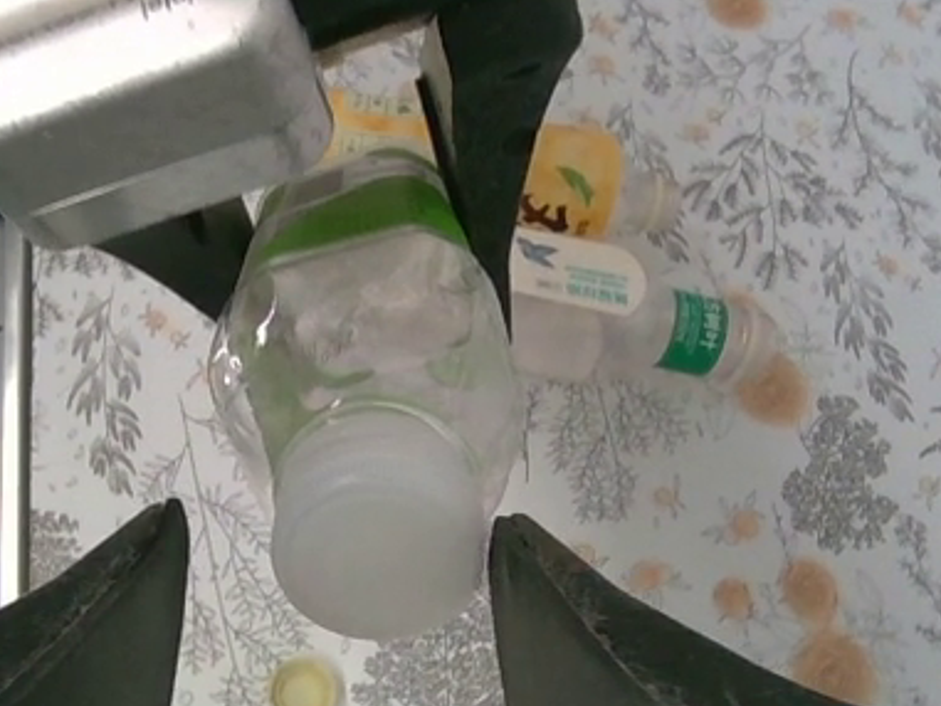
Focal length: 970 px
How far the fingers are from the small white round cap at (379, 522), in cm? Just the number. 1.1
